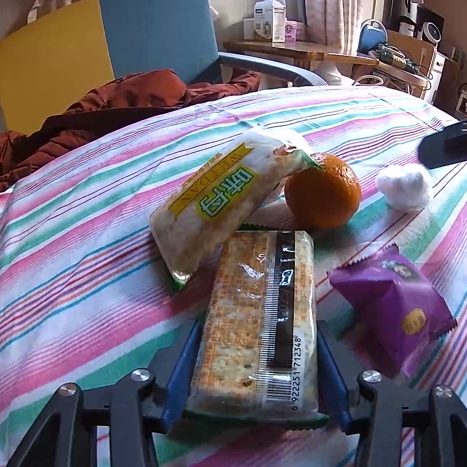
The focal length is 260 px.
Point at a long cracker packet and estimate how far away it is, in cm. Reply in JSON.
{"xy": [255, 371], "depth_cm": 9.0}
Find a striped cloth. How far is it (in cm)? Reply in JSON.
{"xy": [47, 290], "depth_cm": 13.2}
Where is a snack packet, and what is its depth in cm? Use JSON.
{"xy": [392, 297], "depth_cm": 10.6}
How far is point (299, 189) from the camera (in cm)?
14.9
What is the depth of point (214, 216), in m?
0.13
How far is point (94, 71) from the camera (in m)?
0.50
